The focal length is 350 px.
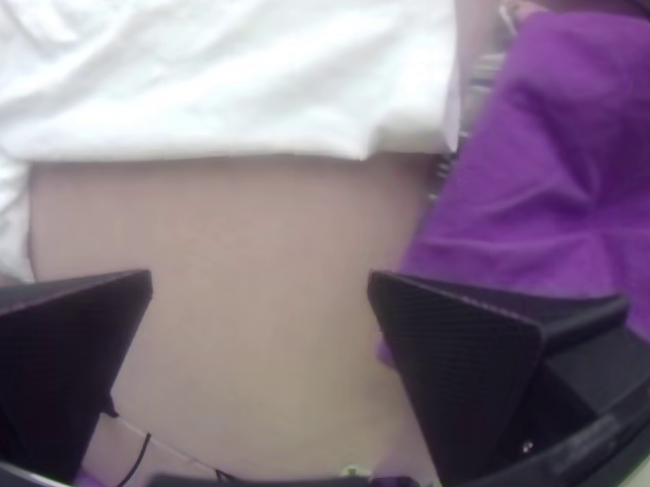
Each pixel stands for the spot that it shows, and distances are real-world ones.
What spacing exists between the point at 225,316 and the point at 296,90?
16.5 centimetres

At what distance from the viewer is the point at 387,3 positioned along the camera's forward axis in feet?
0.51

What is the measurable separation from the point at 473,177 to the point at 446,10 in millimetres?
105

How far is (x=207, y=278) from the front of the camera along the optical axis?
0.24 meters

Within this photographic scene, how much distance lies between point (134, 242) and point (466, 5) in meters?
0.28

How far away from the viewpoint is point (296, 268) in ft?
0.73

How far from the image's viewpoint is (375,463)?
0.885 ft

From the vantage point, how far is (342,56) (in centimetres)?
17.1

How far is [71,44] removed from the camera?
197 mm

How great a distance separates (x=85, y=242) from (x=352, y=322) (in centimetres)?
23.9

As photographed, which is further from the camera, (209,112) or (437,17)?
(209,112)

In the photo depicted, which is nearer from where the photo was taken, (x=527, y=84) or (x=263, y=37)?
(x=527, y=84)

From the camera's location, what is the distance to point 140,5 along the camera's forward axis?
17.7cm

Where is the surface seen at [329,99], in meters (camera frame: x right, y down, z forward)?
(0.004, -0.078, 0.180)

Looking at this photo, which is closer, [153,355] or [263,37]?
[263,37]

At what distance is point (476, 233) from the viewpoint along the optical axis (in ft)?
0.38

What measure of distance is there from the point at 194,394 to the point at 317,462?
13.3 centimetres

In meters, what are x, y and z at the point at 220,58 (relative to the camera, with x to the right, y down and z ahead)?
(-0.060, -0.111, 0.181)

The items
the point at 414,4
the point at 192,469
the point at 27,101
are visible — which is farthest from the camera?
the point at 192,469

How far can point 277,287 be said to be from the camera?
229mm

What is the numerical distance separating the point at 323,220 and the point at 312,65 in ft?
0.29

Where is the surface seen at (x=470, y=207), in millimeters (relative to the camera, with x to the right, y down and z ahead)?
(53, -11, 118)

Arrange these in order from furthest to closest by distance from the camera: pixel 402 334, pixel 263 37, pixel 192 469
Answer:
pixel 192 469 > pixel 263 37 > pixel 402 334
